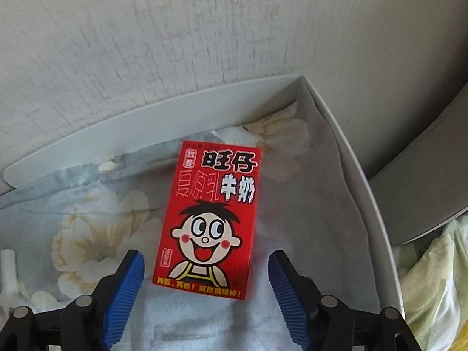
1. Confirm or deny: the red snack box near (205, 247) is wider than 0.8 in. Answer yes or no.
yes
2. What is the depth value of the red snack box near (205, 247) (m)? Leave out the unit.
0.122
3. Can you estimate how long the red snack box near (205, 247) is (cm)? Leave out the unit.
8.6
